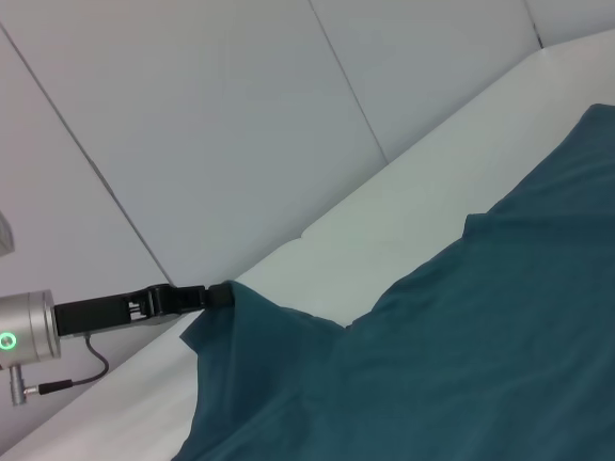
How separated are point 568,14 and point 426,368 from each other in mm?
837

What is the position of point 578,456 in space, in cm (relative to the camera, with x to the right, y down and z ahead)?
(13.8, 11.5, 32.9)

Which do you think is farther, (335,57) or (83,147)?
(335,57)

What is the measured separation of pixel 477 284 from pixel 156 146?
485mm

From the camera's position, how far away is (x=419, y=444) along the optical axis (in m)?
0.395

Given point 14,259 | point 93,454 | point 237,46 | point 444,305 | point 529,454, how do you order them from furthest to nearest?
point 237,46
point 14,259
point 93,454
point 444,305
point 529,454

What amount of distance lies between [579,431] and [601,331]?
88mm

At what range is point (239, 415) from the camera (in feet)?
1.722

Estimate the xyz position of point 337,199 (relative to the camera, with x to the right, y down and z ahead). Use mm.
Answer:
(47, -48, 988)

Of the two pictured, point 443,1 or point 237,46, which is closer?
point 237,46

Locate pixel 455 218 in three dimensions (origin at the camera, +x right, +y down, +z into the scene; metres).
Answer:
(0.159, -0.013, 0.692)

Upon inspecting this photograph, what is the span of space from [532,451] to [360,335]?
0.212m

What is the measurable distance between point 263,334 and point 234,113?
0.424 metres

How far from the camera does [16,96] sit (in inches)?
29.98

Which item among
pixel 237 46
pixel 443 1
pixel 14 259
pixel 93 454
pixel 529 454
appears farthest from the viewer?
pixel 443 1

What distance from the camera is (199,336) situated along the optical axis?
62.0 centimetres

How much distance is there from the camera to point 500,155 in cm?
79.1

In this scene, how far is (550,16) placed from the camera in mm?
1096

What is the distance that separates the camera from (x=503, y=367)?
42.1cm

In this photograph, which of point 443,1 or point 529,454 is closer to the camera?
point 529,454

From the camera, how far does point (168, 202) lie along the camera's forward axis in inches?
33.89

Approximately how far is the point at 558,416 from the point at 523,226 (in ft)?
0.829

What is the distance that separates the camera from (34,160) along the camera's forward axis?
77.8 cm
